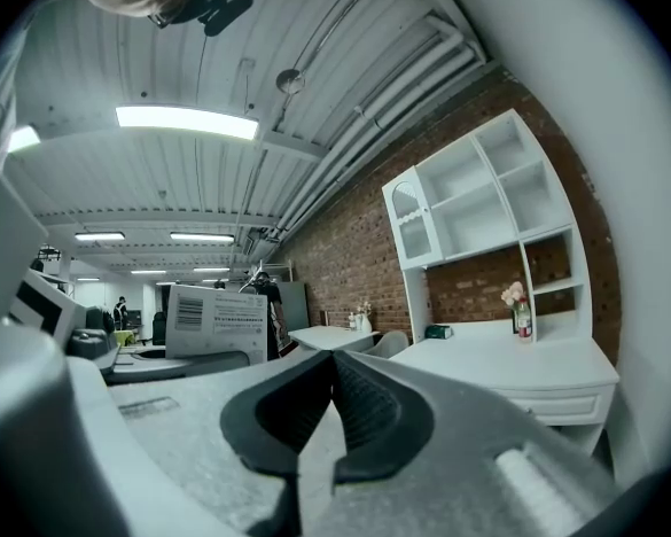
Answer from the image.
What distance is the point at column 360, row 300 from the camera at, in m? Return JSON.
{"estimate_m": 2.01}
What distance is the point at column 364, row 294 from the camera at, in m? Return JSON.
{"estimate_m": 1.95}
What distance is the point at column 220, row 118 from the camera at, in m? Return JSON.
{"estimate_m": 0.95}
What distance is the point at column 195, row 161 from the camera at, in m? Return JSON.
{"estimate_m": 1.59}
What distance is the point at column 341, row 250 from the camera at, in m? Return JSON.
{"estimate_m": 2.27}
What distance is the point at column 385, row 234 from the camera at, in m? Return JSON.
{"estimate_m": 1.67}
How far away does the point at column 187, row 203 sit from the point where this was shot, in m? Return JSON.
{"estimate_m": 2.33}
